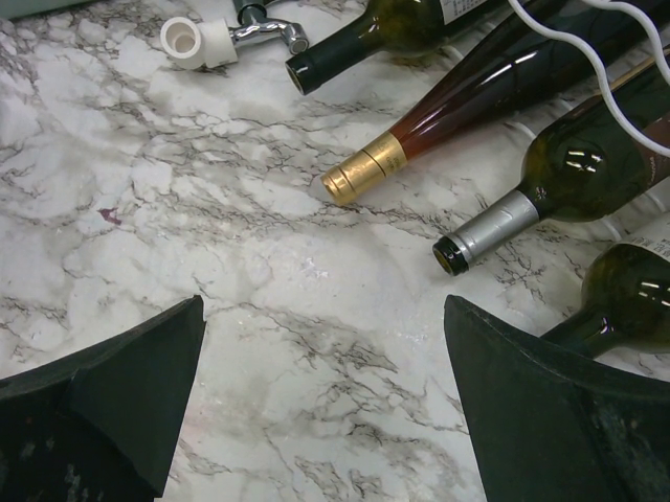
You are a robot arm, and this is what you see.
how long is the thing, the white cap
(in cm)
5.9 cm
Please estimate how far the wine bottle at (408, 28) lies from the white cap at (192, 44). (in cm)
18.4 cm
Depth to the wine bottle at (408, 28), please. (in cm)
31.0 cm
